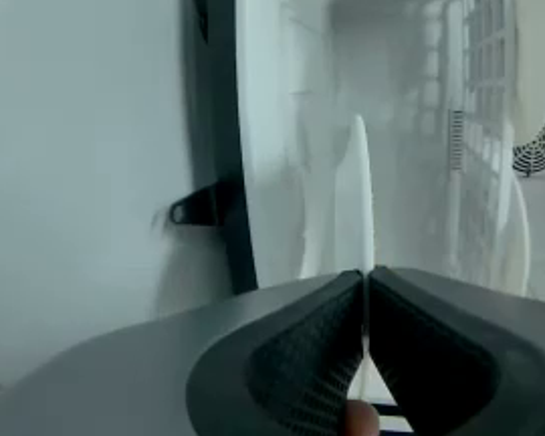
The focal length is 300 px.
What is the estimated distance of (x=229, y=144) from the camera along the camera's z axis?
203 mm

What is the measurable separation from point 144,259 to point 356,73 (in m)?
0.295

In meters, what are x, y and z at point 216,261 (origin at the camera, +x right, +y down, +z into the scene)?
(-0.047, 0.037, 0.277)

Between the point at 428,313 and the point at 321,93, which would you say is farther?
the point at 321,93

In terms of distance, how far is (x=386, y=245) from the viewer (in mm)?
404

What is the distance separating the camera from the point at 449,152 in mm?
326

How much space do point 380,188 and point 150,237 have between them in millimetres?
277

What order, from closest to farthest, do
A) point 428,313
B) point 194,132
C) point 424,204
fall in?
point 428,313, point 194,132, point 424,204

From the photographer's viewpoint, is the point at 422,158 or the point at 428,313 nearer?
the point at 428,313

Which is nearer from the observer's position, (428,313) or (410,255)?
(428,313)

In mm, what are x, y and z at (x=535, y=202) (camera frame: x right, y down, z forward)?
(331, 2, 306)

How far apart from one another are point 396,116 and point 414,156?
5.7 centimetres

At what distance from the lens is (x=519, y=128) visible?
153 mm

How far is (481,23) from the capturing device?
177mm

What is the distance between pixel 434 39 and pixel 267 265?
304 millimetres

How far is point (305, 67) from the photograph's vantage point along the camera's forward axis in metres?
0.251

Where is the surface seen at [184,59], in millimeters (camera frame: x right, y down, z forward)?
(-69, -110, 206)

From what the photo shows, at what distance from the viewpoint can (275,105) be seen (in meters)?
0.214

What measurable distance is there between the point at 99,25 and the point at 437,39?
0.333 meters

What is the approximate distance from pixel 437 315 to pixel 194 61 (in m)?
0.225

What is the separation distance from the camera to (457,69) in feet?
0.920

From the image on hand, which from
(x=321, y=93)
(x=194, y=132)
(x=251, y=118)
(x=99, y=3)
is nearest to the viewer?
(x=99, y=3)

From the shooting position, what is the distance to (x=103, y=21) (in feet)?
0.469
